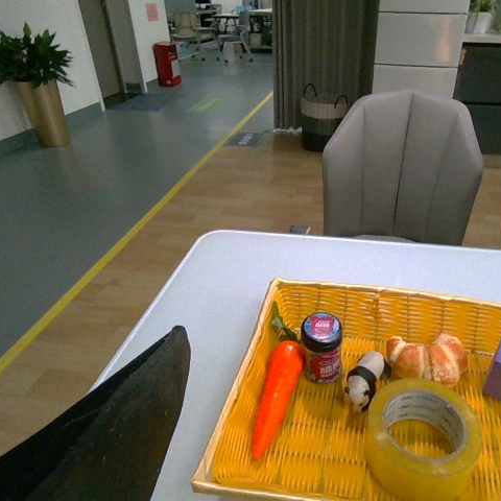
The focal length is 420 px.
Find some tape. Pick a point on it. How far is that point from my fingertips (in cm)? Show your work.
Where the fingertips would meet: at (350, 343), depth ≈ 10.2 cm
Tape: at (413, 477), depth ≈ 36.7 cm
Forward = object depth - fingertip depth = 36.7 - 10.2 = 26.5 cm
Right of the fingertips ≈ 8.0 cm
Down from the fingertips ≈ 17.5 cm
Total distance = √(forward² + right² + down²) = √(26.5² + 8.0² + 17.5²) = 32.7 cm
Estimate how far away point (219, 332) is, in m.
0.605
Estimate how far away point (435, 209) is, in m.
1.046
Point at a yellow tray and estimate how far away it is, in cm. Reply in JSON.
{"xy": [313, 459], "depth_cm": 42.1}
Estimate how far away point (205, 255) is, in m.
0.791
